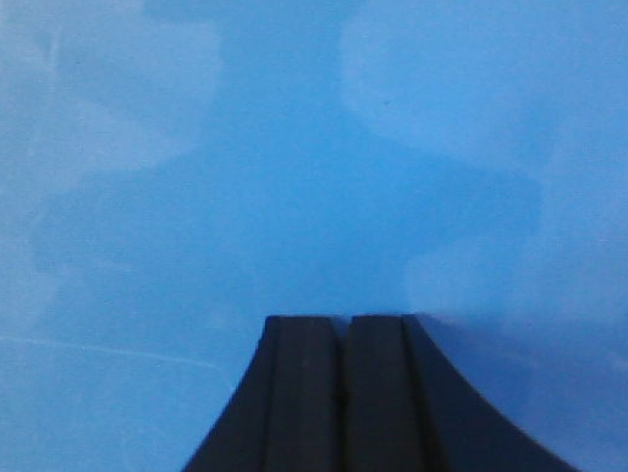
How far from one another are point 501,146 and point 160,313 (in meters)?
0.073

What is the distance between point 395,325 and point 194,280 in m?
0.040

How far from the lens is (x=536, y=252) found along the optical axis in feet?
0.361

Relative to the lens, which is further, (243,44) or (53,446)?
(53,446)

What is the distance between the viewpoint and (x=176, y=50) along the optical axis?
0.353 feet

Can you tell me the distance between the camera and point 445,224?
0.111m

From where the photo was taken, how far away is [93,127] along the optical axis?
0.113 metres

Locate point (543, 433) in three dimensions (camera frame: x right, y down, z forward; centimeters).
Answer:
(4.4, 3.8, 11.9)

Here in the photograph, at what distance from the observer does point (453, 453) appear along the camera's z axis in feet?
0.231

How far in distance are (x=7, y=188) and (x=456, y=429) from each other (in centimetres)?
9.2

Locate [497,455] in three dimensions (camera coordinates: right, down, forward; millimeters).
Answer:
(21, 25, 70)

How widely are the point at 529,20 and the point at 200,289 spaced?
3.05 inches

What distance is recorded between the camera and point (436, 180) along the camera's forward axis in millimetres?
109

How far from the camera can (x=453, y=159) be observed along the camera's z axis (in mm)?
107

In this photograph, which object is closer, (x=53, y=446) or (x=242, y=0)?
(x=242, y=0)

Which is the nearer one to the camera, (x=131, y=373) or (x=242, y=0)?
(x=242, y=0)

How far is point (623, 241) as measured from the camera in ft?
0.355

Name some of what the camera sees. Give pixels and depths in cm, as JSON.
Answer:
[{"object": "glossy blue panel", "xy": [314, 110], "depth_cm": 10.7}]
